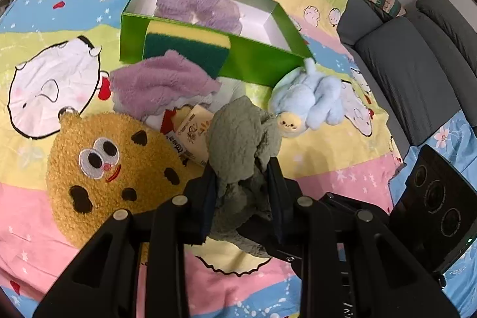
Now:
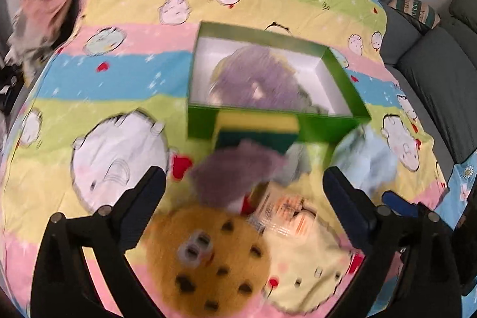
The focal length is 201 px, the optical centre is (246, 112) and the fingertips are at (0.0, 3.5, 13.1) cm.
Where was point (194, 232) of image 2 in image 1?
[101, 138]
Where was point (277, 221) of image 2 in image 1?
[200, 145]
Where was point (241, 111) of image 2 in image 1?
[171, 23]
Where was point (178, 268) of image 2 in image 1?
[75, 175]
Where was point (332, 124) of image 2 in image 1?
[270, 62]
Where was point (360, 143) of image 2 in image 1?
[302, 77]
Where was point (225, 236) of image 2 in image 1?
[135, 149]
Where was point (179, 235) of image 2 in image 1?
[83, 137]
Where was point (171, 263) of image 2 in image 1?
[69, 167]
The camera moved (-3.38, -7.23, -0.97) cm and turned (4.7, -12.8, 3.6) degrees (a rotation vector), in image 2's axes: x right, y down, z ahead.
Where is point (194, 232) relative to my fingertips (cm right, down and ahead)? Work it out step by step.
Same point in image 1: (101, 138)
Lens distortion: too large to triangulate
Estimated depth ≈ 15.5 cm
Right of the camera ≈ -4.7 cm
Down from the camera ≈ 10.9 cm
Offset = (right, down, depth) − fingertips = (-4.7, 10.9, 15.5) − (0.0, 3.5, 13.1) = (-4.7, 7.4, 2.4) cm
Would the fingertips close on that exact spot? no
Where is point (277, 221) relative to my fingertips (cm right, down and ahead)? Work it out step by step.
Same point in image 1: (200, 145)
Lens distortion: too large to triangulate
Estimated depth ≈ 20.0 cm
Right of the camera ≈ 3.4 cm
Down from the camera ≈ 12.1 cm
Offset = (right, down, depth) − fingertips = (3.4, 12.1, 20.0) − (0.0, 3.5, 13.1) = (3.4, 8.6, 6.9) cm
Would the fingertips close on that exact spot? no
